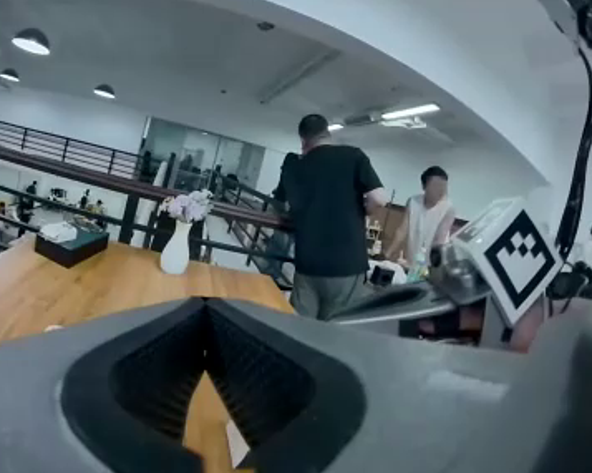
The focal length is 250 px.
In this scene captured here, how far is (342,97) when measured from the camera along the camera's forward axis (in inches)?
204.82

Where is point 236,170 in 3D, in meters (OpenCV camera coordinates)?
(-1.609, -1.832, 6.690)

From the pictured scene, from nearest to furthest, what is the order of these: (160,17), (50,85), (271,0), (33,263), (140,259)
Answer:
(33,263) → (140,259) → (271,0) → (160,17) → (50,85)

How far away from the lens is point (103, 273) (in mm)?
652

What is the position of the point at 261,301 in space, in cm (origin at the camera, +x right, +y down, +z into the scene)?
(-12.0, 24.0, 94.1)

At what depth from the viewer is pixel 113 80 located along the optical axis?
4105 mm

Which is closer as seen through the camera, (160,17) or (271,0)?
(271,0)

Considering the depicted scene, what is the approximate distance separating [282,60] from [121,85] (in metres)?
4.019

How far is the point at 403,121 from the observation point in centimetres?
426.4

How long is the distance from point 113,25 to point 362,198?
198.61 inches

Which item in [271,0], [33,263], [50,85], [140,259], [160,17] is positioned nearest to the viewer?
[33,263]

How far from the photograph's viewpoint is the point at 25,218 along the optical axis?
4.801 m

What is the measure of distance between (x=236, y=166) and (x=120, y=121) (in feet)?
11.484

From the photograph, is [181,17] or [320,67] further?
[320,67]

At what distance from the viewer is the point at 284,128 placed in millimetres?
6692

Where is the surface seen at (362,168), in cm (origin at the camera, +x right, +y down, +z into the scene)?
(36.2, -34.6, 134.8)

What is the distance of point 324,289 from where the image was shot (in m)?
1.418

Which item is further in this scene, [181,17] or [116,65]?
[116,65]

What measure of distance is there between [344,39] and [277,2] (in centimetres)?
47.4

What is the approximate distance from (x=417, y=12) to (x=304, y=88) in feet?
13.149

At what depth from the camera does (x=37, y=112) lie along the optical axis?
366.9 cm

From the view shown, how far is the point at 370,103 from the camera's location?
5.280 meters

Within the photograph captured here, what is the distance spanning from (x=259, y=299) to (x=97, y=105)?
23.101 ft
